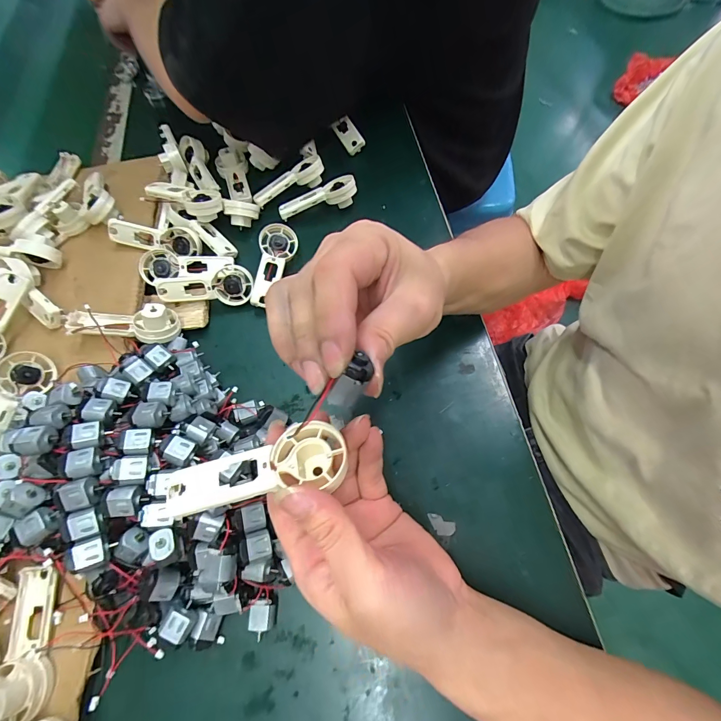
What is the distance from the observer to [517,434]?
0.33 m

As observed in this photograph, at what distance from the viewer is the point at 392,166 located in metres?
0.46

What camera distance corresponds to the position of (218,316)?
1.261 feet

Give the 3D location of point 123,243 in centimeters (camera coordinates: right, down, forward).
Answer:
(-25.7, -12.7, 39.6)

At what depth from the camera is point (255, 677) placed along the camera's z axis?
25.9cm

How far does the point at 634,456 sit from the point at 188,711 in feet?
1.25

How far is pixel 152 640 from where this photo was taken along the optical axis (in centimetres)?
25.2

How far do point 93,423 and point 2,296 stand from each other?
0.605 feet

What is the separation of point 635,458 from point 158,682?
0.40 meters

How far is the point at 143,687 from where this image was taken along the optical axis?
0.850ft

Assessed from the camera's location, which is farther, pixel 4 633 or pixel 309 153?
pixel 309 153

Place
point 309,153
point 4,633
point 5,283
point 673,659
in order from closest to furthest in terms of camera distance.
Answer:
point 4,633 < point 5,283 < point 309,153 < point 673,659

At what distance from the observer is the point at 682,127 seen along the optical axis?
0.23 m

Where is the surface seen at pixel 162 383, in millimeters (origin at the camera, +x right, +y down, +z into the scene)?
(-155, 18, 286)

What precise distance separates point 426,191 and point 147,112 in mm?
408

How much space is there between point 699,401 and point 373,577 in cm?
21.9

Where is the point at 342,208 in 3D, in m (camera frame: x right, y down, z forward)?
(-0.022, -0.179, 0.431)

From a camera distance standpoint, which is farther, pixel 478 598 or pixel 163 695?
pixel 163 695

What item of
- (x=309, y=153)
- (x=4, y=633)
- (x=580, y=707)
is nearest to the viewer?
(x=580, y=707)

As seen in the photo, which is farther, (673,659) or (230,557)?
(673,659)

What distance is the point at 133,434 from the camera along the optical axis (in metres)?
0.26

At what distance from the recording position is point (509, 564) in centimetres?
28.3

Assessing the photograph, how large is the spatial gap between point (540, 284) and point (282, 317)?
0.30 m
